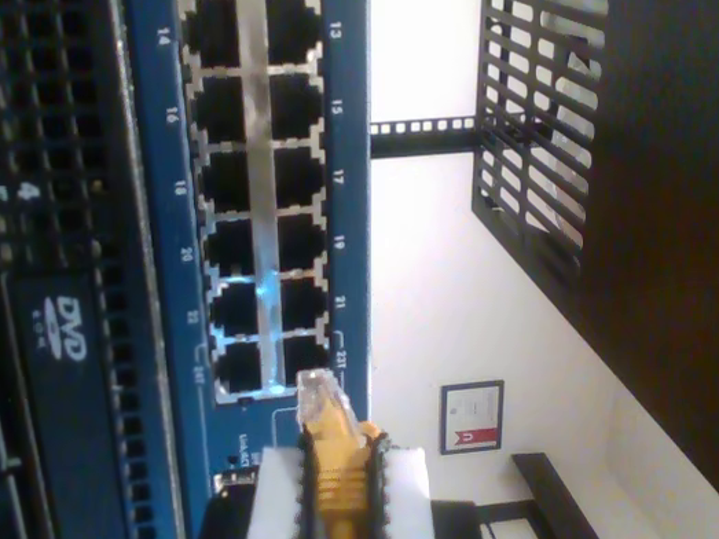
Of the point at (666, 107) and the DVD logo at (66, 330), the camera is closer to the DVD logo at (66, 330).
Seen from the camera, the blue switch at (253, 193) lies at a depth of 16.5 cm.
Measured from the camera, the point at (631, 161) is 37.5 cm away.
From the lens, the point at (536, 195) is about 50.7 cm away.
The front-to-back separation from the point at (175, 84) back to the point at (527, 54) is 34.0 cm.
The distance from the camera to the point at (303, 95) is 16.0 cm.
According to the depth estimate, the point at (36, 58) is 13.8 cm from the camera.
